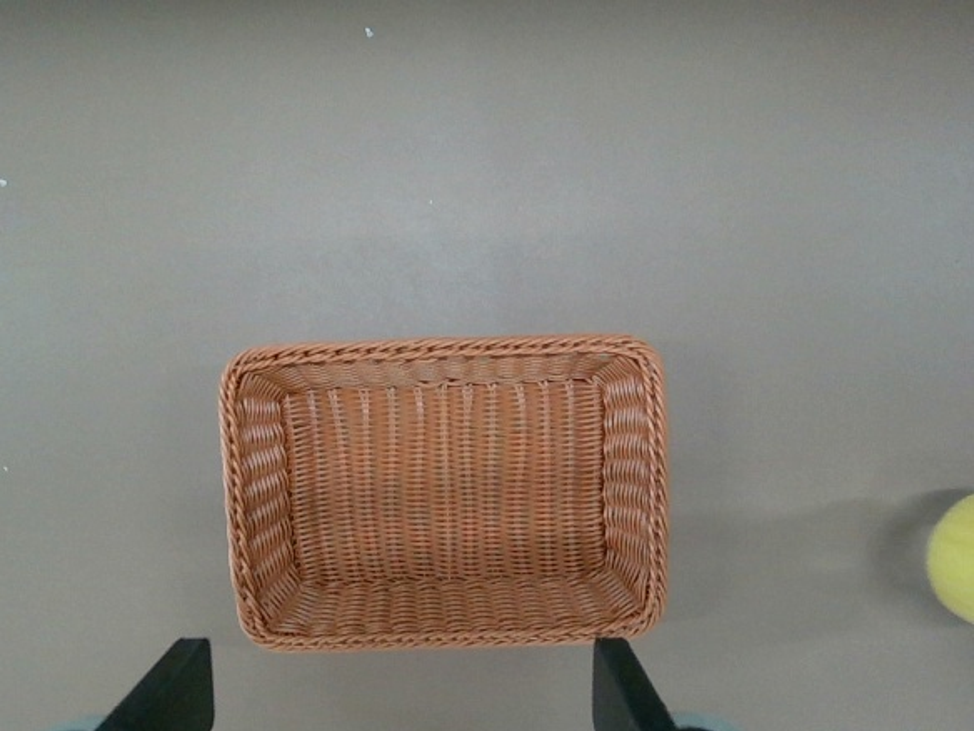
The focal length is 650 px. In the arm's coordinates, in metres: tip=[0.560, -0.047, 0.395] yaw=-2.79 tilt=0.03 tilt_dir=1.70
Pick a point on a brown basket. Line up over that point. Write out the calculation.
Brown basket: pixel (431, 491)
Going straight down, the gripper lands at: (437, 424)
Error right in the picture ≈ -0.007 m
Error up in the picture ≈ -0.058 m
Picture right, in the arm's axes = (cos(yaw), sin(yaw)) = (cos(-2.79), sin(-2.79)) = (-0.939, -0.344)
Picture up, in the arm's axes = (-sin(yaw), cos(yaw)) = (0.344, -0.939)
Move = error right · picture right + error up · picture up = -0.007 · (-0.939, -0.344) + (-0.058) · (0.344, -0.939) = (-0.013, 0.057) m
Target = tip + move = (0.560, -0.047) + (-0.013, 0.057) = (0.547, 0.010) m
Distance to move = √((-0.013)² + 0.057²) = 0.058 m
Already lined up (within 0.02 m)? 0.058 ≥ 0.02, so no
